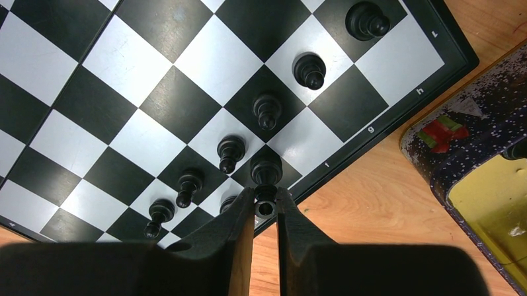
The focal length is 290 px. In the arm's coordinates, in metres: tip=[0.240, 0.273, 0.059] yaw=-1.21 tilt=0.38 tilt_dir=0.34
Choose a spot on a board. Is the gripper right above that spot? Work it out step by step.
Board: pixel (135, 76)
Going straight down, the gripper lands at: (266, 185)
Offset right in the image ≈ -0.065 m
Offset up in the image ≈ 0.057 m
Image right, in the arm's axes = (cos(yaw), sin(yaw)) = (cos(-1.21), sin(-1.21)) = (0.353, -0.936)
Image up, in the arm's axes = (-sin(yaw), cos(yaw)) = (0.936, 0.353)
Move = offset right * image right + offset up * image up = -0.065 * (0.353, -0.936) + 0.057 * (0.936, 0.353) = (0.030, 0.081) m
Target = tip + move = (0.240, 0.273) + (0.030, 0.081) = (0.270, 0.354) m
Distance to move = sqrt(0.030^2 + 0.081^2) = 0.086 m
Lined up (within 0.02 m)? 0.086 >= 0.02, so no
